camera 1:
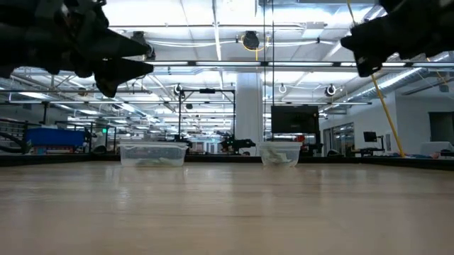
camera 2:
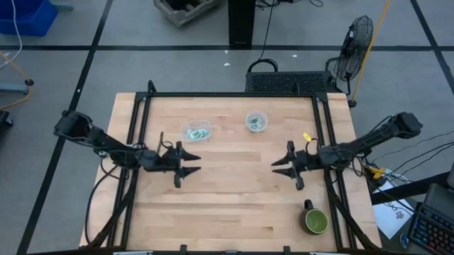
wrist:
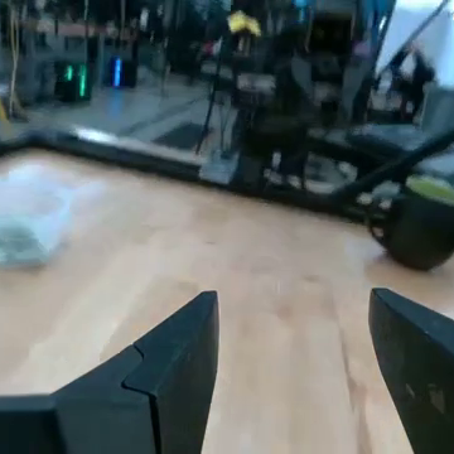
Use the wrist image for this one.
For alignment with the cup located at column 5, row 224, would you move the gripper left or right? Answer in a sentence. Relative to my fingers, the cup located at column 5, row 224 is on my left.
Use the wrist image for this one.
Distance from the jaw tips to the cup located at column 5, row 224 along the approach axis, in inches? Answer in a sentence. Depth-wise, along the approach, the cup located at column 5, row 224 lies in front of the fingers by 8.8 in.
